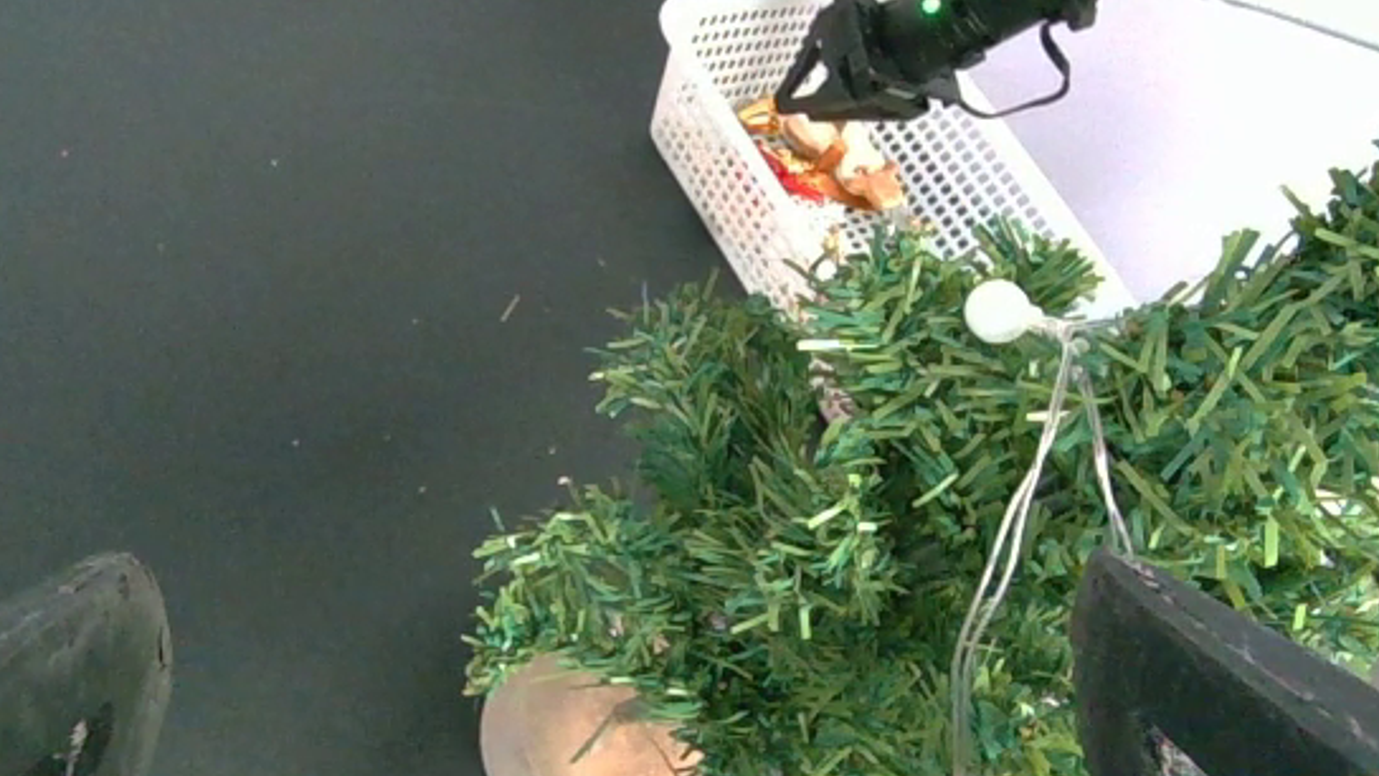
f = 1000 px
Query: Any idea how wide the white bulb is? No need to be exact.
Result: 15 millimetres
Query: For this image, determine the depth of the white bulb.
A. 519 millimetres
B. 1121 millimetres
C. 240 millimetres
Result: C
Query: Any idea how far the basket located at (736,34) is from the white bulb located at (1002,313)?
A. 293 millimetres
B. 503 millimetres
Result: B
